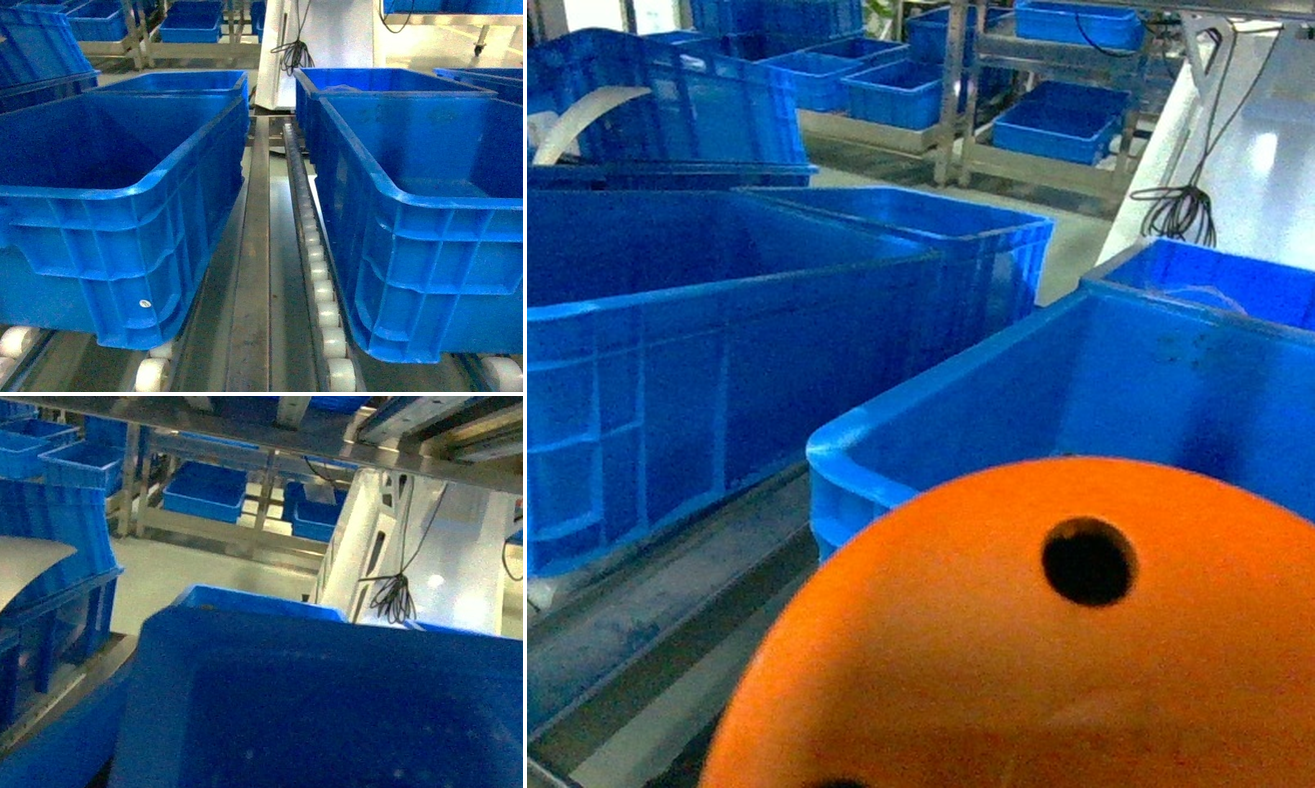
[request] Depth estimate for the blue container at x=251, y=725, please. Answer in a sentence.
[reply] The z-distance from the camera to the blue container at x=251, y=725 is 8.0 cm.
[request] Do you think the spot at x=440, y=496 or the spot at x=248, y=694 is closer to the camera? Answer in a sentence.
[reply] Of the spot at x=248, y=694 and the spot at x=440, y=496, the one nearer the lens is the spot at x=248, y=694.
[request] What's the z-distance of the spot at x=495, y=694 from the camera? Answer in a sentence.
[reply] The spot at x=495, y=694 is at a depth of 9.1 cm.
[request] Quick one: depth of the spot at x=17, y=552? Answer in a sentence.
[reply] The distance from the camera to the spot at x=17, y=552 comes out to 53.2 cm.
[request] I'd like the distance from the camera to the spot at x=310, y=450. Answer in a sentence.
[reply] The spot at x=310, y=450 appears at a camera distance of 84.1 cm.
